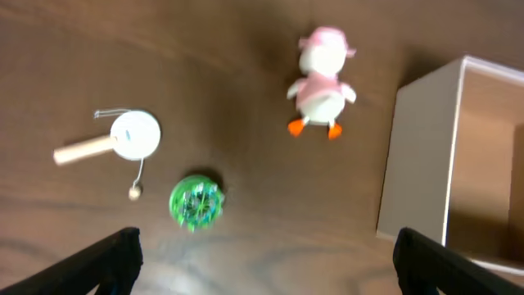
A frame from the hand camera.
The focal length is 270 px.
To put a marker next to the green toy at (197, 196) on the side nearest the pink-and-white toy at (319, 90), should it go on the right or left of the green toy at (197, 196) in the photo?

right

Suppose someone at the camera is told the pink-and-white toy at (319, 90) is leftward of the green toy at (197, 196). Were they told the truth?

no

Turn the image a quarter turn counterclockwise. Which of the pink-and-white toy at (319, 90) or the green toy at (197, 196) would then be further right?

the green toy

In top-left-origin pixel coordinates, would checking whether the y of the pink-and-white toy at (319, 90) exceeds the y of the green toy at (197, 196) return true?

no

